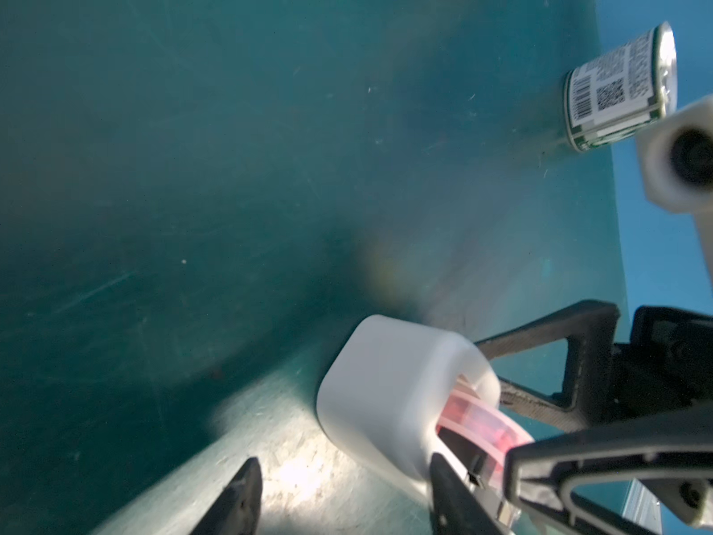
<question>How far away does the white tape dispenser at (x=385, y=393) sit from the point where this was shot in centimetres?</question>
<answer>about 10 centimetres</answer>
<question>Camera-wise, the silver labelled can at (x=616, y=88) or the spot at (x=219, y=104), which is closer?</question>
<answer>the spot at (x=219, y=104)</answer>
<question>Find the depth of the spot at (x=522, y=215). [centimetres]</question>
<answer>about 23 centimetres</answer>
<question>What's the camera depth reading for the spot at (x=286, y=17) in centimetres?</question>
<answer>about 11 centimetres</answer>
<question>Camera-to-spot at (x=58, y=185) range in centimetres?</question>
<answer>about 8 centimetres</answer>
